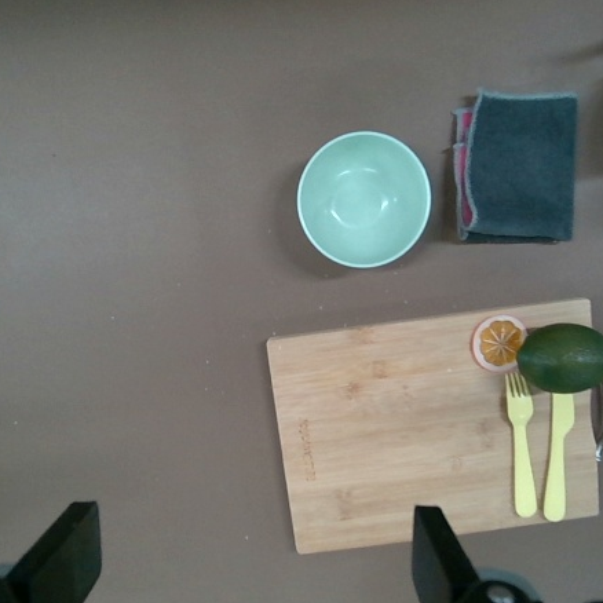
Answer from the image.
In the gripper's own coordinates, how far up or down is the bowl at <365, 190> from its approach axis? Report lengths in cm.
up by 14.7 cm
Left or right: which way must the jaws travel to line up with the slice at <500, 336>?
right
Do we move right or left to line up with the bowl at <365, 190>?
right
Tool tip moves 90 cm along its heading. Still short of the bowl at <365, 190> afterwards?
no
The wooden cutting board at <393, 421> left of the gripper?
no
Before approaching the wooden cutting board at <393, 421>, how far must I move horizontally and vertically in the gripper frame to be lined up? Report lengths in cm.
right by 11.4 cm, down by 8.5 cm
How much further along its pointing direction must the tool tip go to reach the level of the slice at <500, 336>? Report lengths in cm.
36.8 cm
